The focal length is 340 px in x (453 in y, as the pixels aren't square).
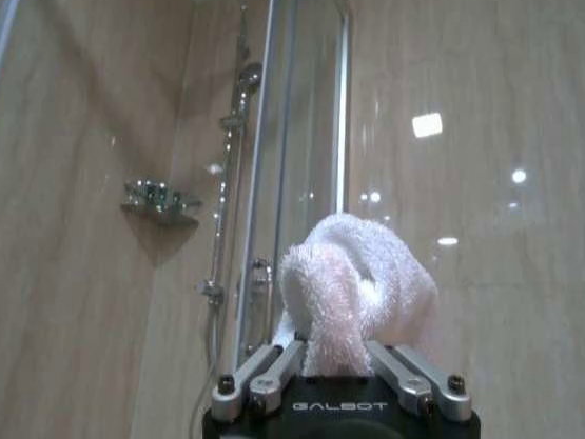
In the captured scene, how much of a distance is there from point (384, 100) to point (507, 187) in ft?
1.545

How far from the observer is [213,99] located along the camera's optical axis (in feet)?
5.368

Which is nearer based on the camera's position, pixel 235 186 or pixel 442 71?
pixel 442 71

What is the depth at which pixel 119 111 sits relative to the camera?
144.7 cm

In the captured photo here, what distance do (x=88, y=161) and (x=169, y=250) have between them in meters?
0.410

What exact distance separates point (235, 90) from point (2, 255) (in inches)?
36.72

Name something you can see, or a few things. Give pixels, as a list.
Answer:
- towel [351, 288]

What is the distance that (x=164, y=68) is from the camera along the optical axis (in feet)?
5.469

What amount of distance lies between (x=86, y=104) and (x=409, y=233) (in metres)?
1.227

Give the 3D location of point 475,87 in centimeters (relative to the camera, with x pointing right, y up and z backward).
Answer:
(60.7, 32.6, -110.0)

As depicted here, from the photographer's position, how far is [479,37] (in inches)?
44.61

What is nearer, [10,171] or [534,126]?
[534,126]

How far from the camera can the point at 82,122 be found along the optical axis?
1.316m

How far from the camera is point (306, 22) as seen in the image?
1.061m

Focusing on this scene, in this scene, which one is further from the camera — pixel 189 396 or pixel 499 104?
pixel 189 396

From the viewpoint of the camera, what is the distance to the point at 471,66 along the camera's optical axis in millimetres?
1121

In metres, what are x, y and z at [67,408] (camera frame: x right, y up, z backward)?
(-0.765, -0.487, -1.207)

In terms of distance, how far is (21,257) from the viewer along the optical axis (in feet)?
3.659
